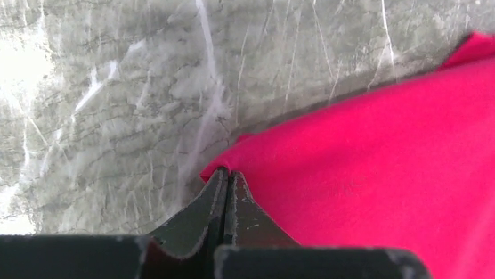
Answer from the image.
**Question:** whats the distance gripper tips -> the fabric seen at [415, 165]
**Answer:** 0.125 m

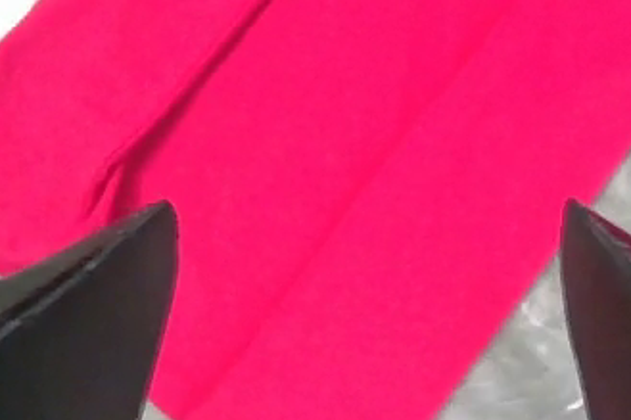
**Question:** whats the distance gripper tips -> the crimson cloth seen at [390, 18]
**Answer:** 0.212 m

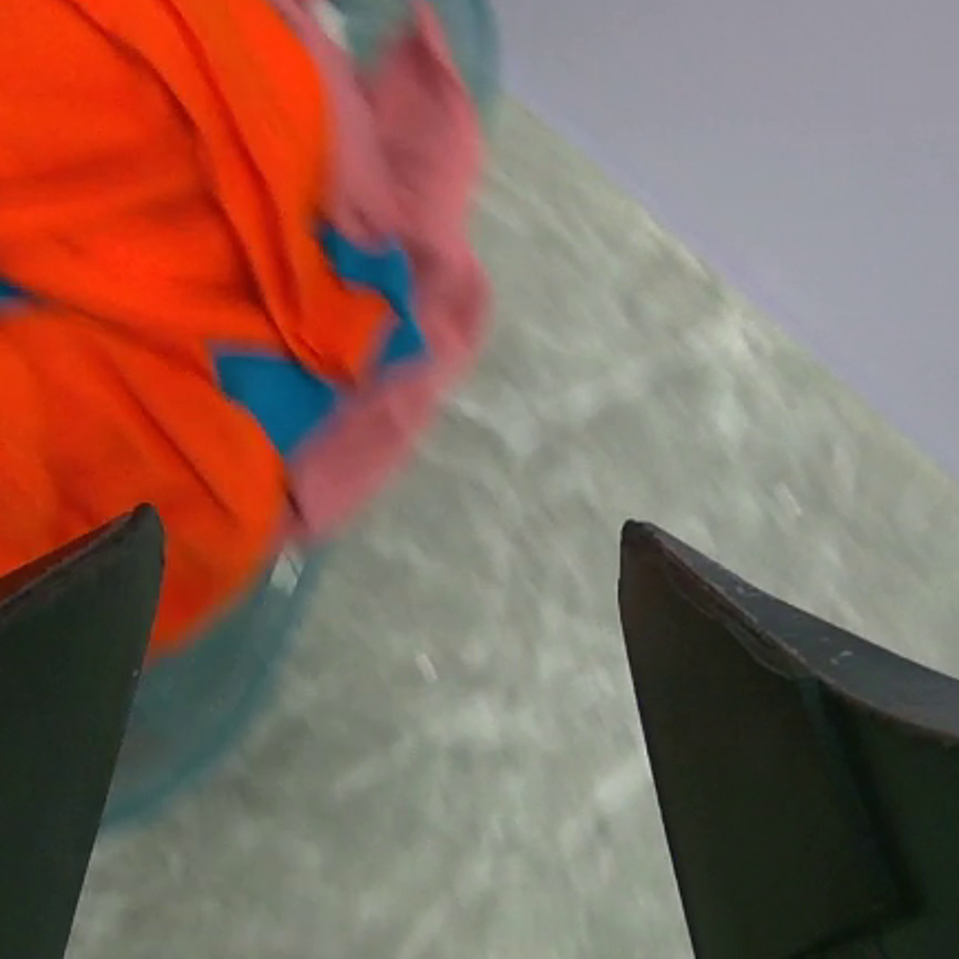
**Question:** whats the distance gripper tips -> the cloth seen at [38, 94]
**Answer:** 0.152 m

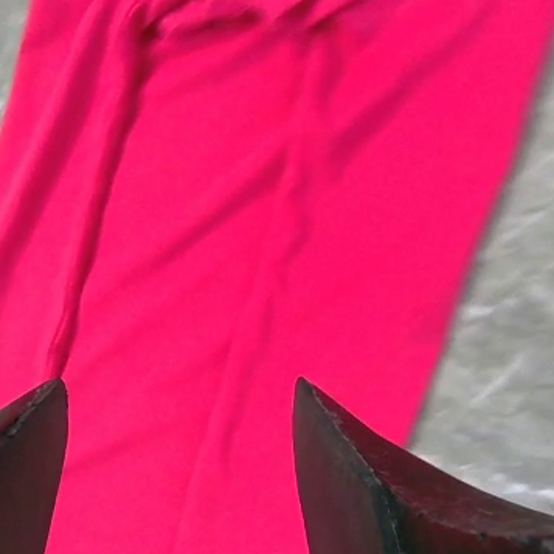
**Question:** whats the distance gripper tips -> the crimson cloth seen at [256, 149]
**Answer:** 0.152 m

